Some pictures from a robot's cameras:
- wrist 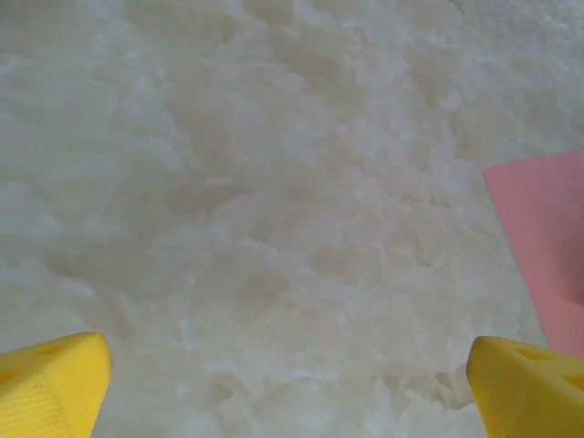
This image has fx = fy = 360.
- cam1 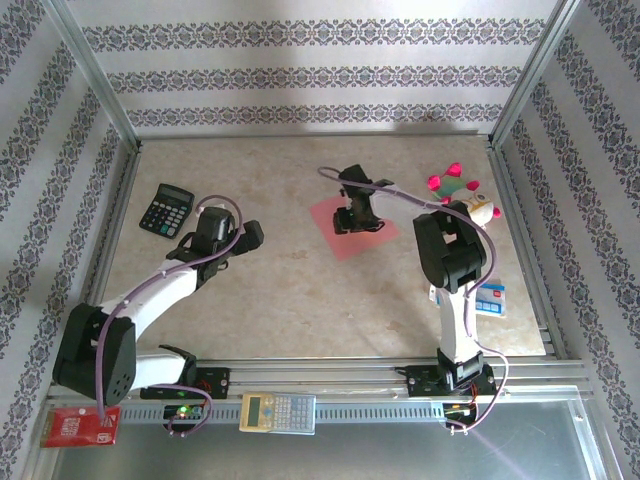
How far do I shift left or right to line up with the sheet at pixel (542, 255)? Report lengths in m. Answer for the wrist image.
0.193 right

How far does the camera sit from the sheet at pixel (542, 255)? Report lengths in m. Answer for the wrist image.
0.270

